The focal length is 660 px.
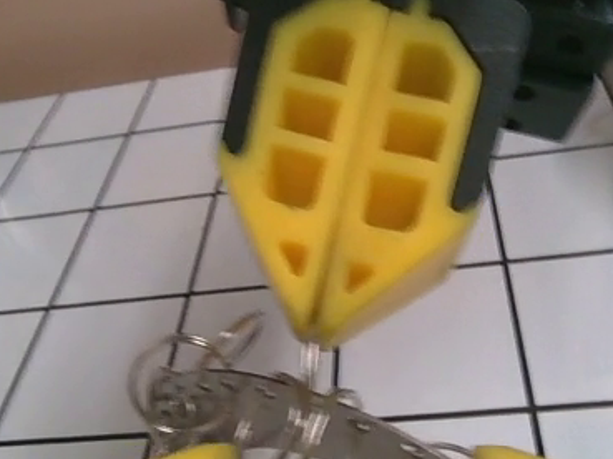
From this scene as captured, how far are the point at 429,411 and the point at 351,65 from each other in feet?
0.809

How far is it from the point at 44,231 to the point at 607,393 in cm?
41.1

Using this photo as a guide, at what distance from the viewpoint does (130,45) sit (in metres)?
0.724

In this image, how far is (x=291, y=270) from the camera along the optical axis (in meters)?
0.121

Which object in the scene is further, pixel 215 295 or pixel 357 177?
pixel 215 295

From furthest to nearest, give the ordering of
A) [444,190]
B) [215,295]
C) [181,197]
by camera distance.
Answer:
[181,197] → [215,295] → [444,190]

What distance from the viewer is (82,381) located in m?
0.396

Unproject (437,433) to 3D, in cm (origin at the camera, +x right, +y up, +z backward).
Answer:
(6.5, -10.0, -31.8)

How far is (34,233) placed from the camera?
0.516m

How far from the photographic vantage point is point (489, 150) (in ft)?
0.383

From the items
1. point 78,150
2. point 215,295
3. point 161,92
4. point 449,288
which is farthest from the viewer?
point 161,92

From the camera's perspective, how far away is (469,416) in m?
0.320

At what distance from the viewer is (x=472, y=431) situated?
1.030 ft

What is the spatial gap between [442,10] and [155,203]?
417mm

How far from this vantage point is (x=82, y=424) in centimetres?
37.2

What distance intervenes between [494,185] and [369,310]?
0.338m

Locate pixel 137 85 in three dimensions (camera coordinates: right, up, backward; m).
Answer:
(-0.167, 0.142, -0.660)

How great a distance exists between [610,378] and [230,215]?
0.275 m

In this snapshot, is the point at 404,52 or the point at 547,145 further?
the point at 547,145

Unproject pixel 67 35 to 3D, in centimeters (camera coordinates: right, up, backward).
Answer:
(-25.9, 21.0, -72.8)

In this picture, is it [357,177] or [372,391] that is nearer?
[357,177]

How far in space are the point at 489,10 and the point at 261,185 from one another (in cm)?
5.2

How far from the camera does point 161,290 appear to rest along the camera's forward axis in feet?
1.437
